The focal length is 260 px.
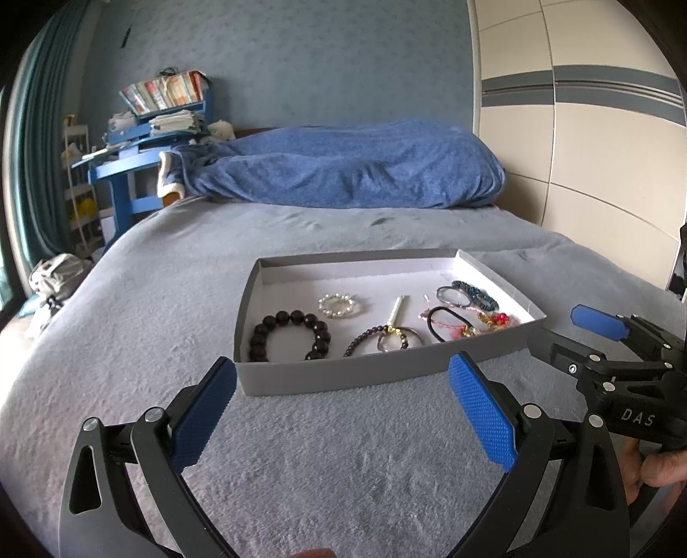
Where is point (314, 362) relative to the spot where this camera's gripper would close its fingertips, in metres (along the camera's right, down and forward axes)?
(-0.018, 0.016, 0.036)

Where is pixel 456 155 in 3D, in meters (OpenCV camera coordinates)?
(0.443, -0.508, 0.887)

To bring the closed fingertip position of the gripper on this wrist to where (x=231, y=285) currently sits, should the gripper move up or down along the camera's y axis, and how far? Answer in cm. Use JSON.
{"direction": "up", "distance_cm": 3.3}

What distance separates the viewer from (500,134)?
4.574 feet

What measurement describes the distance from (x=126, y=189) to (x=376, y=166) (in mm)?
1647

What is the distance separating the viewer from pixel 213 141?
4.133 ft

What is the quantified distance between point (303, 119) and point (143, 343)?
5.494 feet

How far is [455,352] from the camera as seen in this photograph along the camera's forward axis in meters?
0.193

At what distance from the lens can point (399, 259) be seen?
0.359 metres

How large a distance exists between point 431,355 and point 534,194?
1622mm

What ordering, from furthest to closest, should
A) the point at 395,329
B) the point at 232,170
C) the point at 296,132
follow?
the point at 296,132, the point at 232,170, the point at 395,329

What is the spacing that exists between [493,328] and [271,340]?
232mm

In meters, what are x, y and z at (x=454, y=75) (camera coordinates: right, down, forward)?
(0.841, -1.582, 1.410)

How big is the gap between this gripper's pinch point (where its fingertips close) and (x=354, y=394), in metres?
0.074

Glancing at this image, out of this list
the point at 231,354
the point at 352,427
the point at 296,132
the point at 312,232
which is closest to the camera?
the point at 352,427

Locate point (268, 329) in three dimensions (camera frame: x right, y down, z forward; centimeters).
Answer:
(-7.0, 4.2, 23.8)

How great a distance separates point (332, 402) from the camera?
0.588 feet

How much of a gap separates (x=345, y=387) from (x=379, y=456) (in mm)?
61

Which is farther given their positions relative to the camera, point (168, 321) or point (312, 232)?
point (312, 232)

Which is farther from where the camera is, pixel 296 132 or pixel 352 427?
pixel 296 132

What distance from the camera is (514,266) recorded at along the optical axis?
0.423 meters

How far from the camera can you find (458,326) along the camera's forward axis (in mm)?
251

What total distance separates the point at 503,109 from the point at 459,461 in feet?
6.722

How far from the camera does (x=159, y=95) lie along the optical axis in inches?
38.64

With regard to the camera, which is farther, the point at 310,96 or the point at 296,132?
the point at 310,96

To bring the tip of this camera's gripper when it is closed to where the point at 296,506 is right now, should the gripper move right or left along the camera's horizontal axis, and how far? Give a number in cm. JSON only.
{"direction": "left", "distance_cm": 2.6}

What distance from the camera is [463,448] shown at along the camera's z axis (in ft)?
0.453
